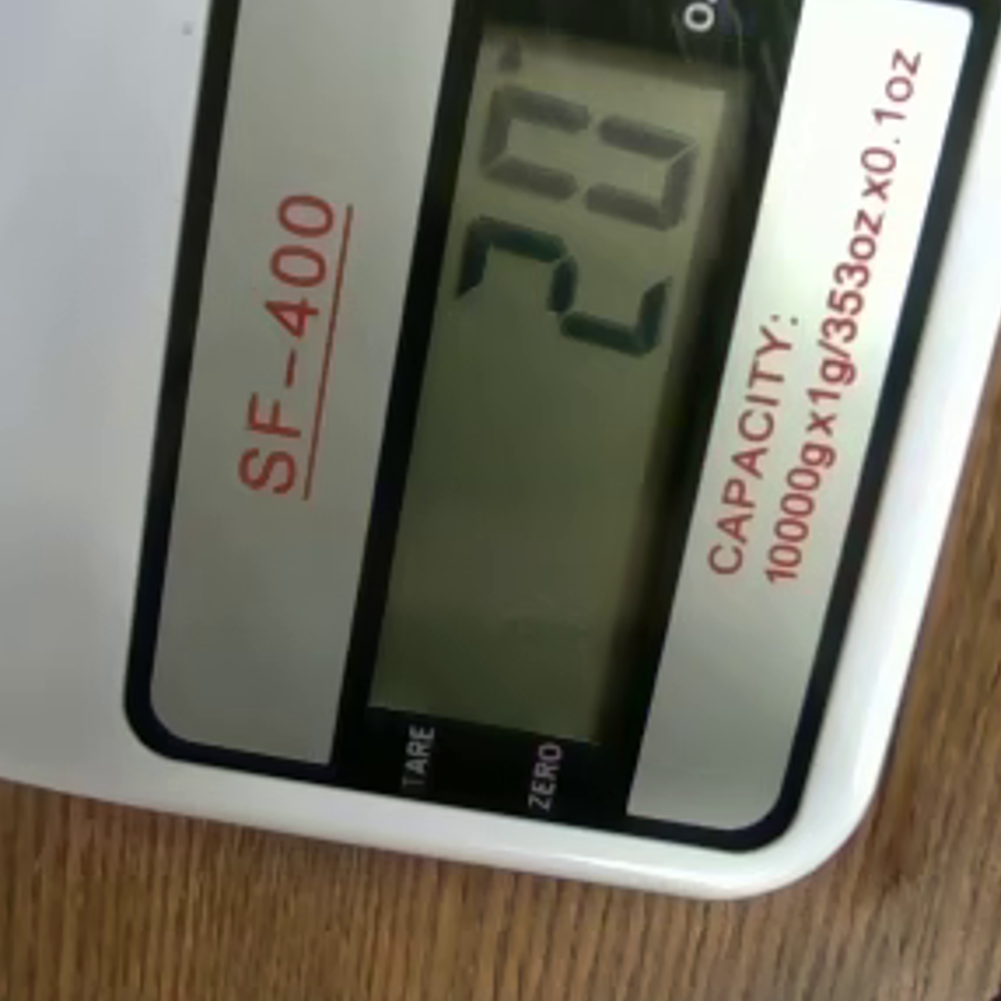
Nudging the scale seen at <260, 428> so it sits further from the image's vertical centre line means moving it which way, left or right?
left
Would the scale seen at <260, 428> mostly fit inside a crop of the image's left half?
yes
